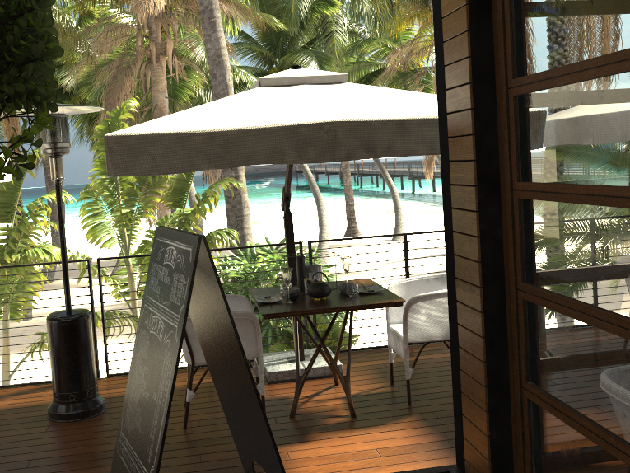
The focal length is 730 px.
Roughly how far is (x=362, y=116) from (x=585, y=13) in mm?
1501

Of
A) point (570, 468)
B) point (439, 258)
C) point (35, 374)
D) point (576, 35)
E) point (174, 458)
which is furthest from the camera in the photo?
point (439, 258)

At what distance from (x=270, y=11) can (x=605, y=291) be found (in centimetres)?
3038

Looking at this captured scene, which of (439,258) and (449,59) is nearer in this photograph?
(449,59)

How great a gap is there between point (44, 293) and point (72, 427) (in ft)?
64.5

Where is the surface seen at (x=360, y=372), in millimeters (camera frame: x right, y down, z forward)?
(353, 1059, 5780)

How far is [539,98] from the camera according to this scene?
2989 millimetres

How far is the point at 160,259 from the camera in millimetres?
3564

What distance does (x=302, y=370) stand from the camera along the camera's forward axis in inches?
222

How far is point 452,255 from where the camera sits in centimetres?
372

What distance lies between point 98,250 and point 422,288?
35.2 metres

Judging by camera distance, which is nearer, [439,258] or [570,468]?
[570,468]

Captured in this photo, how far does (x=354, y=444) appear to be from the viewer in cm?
435

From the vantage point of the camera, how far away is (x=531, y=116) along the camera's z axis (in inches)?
121

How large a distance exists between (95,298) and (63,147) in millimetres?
17960

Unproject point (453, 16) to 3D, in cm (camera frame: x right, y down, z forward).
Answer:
(65, -104, 343)

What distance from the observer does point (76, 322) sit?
501 centimetres

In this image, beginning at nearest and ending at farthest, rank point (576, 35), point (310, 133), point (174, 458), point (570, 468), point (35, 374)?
point (576, 35)
point (570, 468)
point (310, 133)
point (174, 458)
point (35, 374)

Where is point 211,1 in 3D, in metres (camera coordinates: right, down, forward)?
(-1.70, -3.85, 11.77)

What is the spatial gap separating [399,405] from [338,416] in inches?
17.2

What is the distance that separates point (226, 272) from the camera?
11.1 m

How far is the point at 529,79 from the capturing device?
3041 mm
